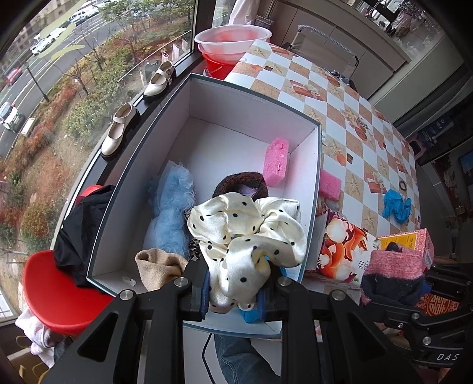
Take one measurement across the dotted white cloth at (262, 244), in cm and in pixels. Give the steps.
Real span ≈ 5.5 cm
Opposite edges: (205, 260), (304, 234)
Apparent span = sqrt((304 - 205)^2 + (260 - 234)^2) = 102 px
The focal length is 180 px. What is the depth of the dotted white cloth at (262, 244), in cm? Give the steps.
Depth = focal length * real span / apparent span = 180 * 5.5 / 102 = 9.7 cm
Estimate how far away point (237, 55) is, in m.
0.66
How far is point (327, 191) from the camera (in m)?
0.29
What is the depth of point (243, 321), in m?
0.18
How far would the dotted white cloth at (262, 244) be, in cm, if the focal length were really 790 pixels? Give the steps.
Depth = focal length * real span / apparent span = 790 * 5.5 / 102 = 42.6 cm
